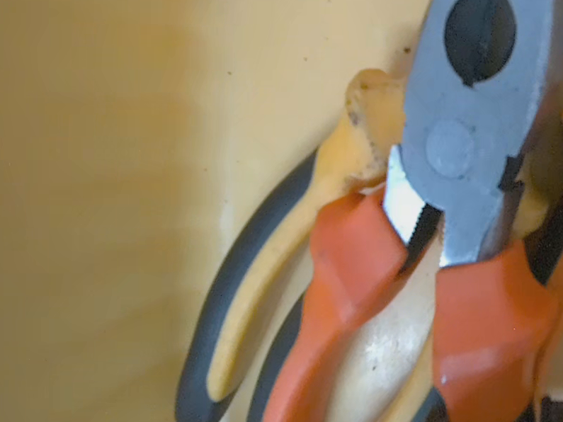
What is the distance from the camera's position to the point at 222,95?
12.6 cm

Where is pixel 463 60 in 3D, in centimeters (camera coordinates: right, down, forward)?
(2.8, -2.2, 7.0)

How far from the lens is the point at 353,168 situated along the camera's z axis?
0.093 meters

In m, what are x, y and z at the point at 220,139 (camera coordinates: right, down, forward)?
(-0.013, -0.017, 0.130)

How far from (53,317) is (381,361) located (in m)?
0.069

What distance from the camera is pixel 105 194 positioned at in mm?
120

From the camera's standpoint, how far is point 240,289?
120mm

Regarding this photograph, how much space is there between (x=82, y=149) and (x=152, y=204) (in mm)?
19

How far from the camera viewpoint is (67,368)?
0.124 meters

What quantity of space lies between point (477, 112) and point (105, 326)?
0.094 meters

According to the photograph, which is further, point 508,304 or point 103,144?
point 103,144

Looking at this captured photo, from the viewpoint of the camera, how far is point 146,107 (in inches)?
4.75

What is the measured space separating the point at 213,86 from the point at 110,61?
0.069 ft

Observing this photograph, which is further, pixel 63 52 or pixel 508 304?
pixel 63 52

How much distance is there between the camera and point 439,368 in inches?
2.92

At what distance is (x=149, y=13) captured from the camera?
11.5cm

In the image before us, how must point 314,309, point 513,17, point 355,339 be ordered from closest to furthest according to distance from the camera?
point 513,17 → point 314,309 → point 355,339

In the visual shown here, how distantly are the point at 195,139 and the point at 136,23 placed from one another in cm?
2.7

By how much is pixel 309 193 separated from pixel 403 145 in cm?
3.0

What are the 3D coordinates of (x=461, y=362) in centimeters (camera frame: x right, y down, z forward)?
(2.7, 2.2, 7.2)

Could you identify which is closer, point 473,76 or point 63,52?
point 473,76

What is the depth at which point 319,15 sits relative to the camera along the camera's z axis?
0.112 metres

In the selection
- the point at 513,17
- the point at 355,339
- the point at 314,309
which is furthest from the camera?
the point at 355,339
